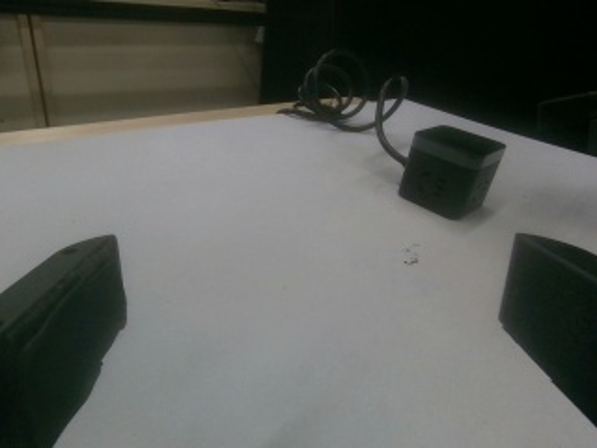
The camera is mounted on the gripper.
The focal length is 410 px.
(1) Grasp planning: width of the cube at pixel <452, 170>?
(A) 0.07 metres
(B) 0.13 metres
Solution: (A)
